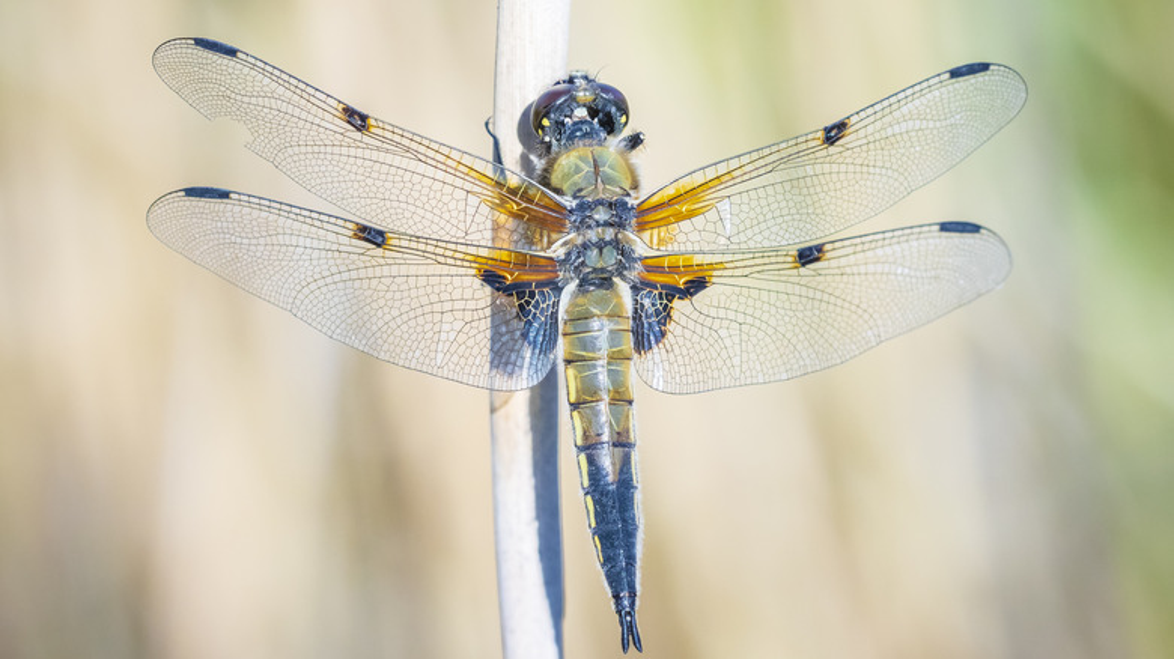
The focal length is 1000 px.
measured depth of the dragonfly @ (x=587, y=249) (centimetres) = 8.2
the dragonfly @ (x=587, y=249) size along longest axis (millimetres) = 71
